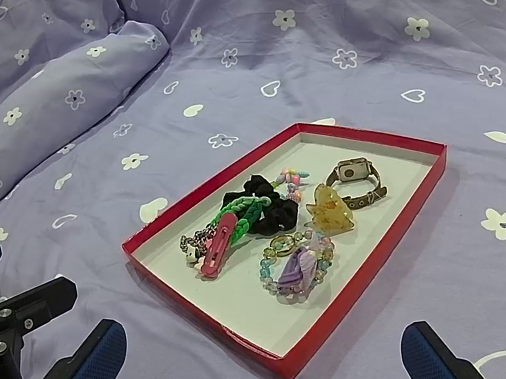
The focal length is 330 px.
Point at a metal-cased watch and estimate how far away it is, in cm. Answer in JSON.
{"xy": [355, 173], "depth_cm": 34.4}
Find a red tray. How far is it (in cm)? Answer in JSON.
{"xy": [334, 310], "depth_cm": 20.2}
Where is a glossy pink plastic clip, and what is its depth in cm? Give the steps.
Position in the image: (220, 252)
Opposite edges: (207, 278), (231, 212)
Size in pixels = sqrt((231 - 207)**2 + (278 - 212)**2) = 70 px
Actual size ~ 6.1 cm
Depth = focal length * actual size / size in pixels = 330 * 6.1 / 70 = 28.8 cm
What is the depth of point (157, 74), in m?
0.717
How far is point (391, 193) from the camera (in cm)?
31.5
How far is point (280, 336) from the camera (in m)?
0.218
